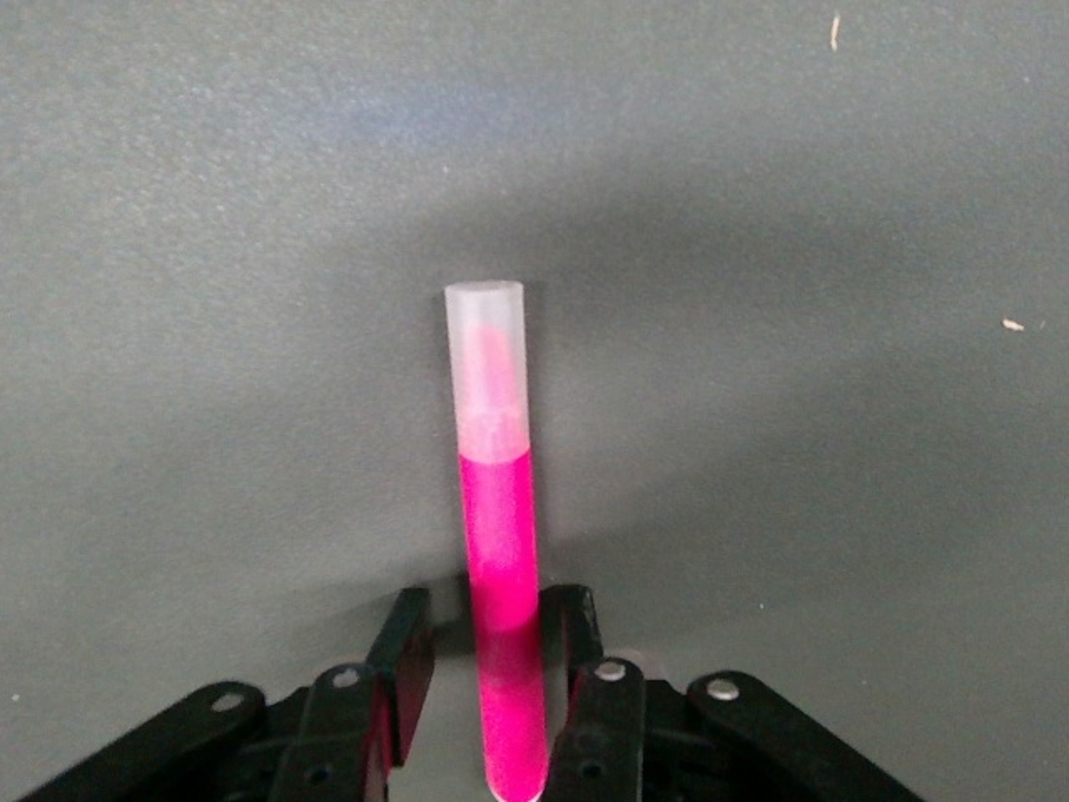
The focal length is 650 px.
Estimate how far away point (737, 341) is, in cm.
14.5
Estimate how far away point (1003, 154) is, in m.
0.14
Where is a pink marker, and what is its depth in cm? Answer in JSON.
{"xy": [500, 568], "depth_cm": 14.4}
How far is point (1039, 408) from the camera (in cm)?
15.3
